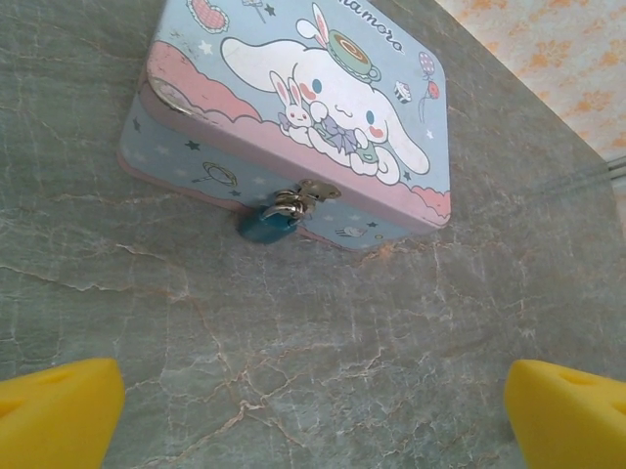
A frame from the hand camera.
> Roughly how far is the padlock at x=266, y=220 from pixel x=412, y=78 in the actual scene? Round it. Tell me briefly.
Looks like 13cm.
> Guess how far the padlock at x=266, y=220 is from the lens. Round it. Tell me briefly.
Close to 21cm.
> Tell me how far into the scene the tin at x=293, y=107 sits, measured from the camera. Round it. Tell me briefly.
Roughly 17cm from the viewpoint.
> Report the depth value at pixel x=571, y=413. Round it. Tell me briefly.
It's about 7cm away.
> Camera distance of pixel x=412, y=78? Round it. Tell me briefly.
Roughly 23cm.
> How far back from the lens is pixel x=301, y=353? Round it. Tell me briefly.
Around 23cm.
